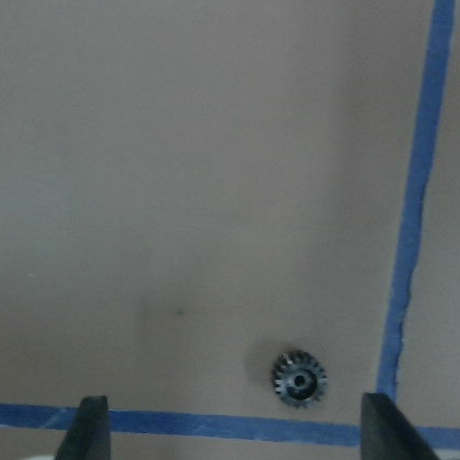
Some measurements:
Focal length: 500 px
the small toothed steel gear at pixel 300,377 how wide

25 mm

